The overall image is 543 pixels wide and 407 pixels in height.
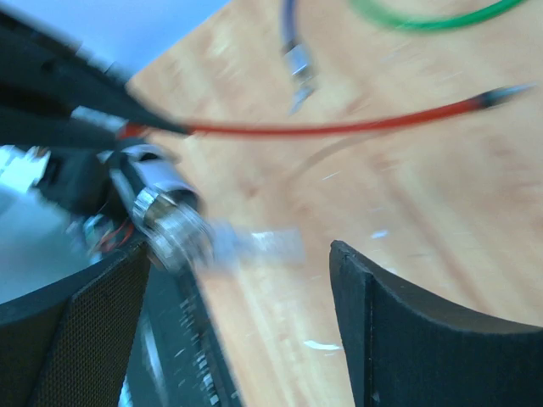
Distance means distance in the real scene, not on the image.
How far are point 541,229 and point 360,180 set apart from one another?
0.591 feet

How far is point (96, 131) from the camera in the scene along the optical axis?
0.192m

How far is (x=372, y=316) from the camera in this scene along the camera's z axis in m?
0.097

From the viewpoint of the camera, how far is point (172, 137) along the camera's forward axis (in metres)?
0.573

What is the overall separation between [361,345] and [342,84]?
43.4 centimetres

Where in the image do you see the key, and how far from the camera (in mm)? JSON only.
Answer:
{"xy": [258, 246], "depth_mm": 459}

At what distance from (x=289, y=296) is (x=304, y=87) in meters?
0.281

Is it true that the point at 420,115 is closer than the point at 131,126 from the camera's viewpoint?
No

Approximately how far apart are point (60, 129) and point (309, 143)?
13.30 inches

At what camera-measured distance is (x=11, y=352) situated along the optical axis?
0.062m

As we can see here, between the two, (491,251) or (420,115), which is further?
(420,115)

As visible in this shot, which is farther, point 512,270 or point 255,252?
point 255,252

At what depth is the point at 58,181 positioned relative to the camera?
0.421m

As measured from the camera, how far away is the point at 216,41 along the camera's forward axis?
0.603m

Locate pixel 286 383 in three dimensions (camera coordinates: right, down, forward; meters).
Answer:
(0.016, 0.195, 0.396)

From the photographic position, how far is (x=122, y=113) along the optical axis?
0.643 ft

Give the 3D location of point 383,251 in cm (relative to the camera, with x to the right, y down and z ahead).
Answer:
(12.1, 5.2, 40.2)

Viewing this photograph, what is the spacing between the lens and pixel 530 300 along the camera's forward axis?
0.342m
